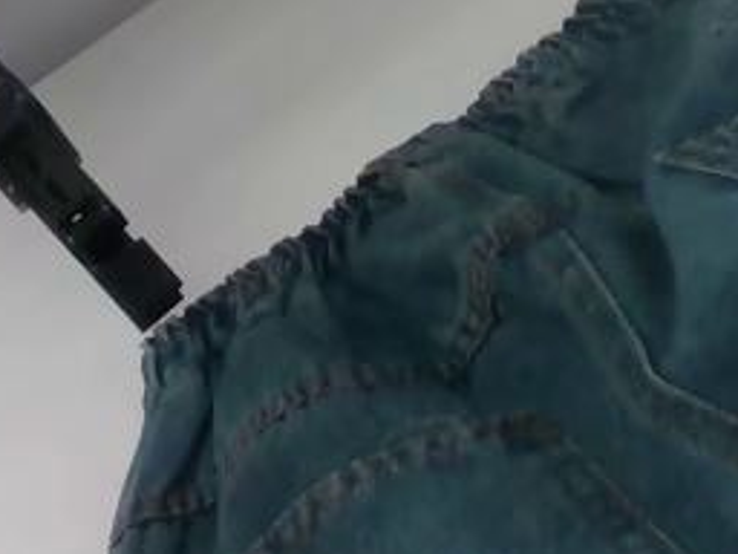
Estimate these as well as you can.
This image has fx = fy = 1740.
Prompt: What's the length of the vector from the spot at (549, 471) to the waistband located at (356, 220), in cm?
Response: 12.9

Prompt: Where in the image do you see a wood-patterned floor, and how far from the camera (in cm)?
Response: not in this picture

Prompt: Let me know whether the spot at (393, 506) is farther from the camera than 24 cm. (yes/no)
Response: yes

Prompt: What's the range from the camera to the spot at (246, 549), in cm?
Response: 43.0

